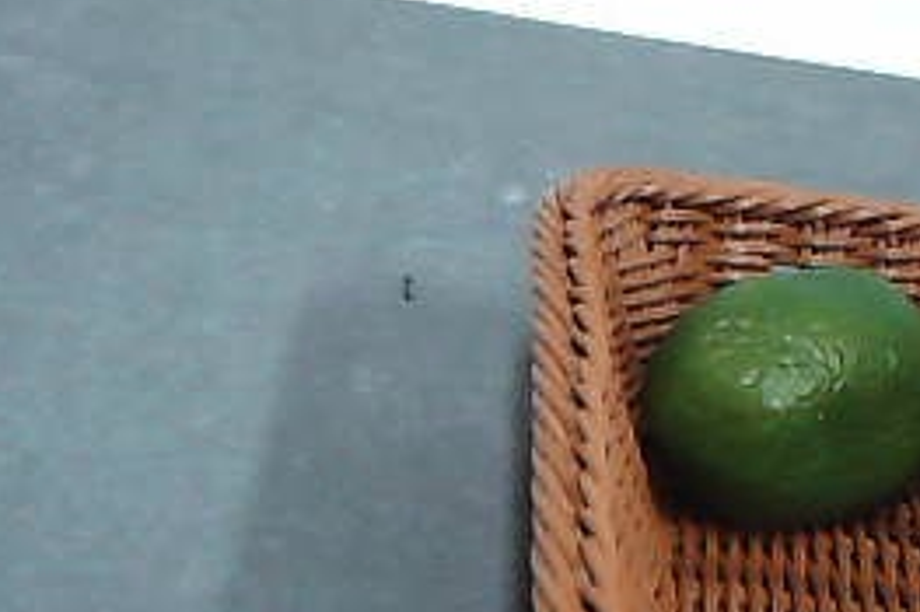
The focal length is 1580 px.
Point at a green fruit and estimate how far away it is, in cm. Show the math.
Position in the image: (799, 386)
Opposite edges: (787, 270), (804, 522)
Size in the image = √((804 - 787)² + (522 - 270)²) = 253 px
Physical size ≈ 5.6 cm
Distance = focal length × physical size / size in the image = 1580 × 5.6 / 253 = 35.0 cm
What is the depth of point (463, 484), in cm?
38.6
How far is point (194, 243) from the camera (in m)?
0.474
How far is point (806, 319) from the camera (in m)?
0.343
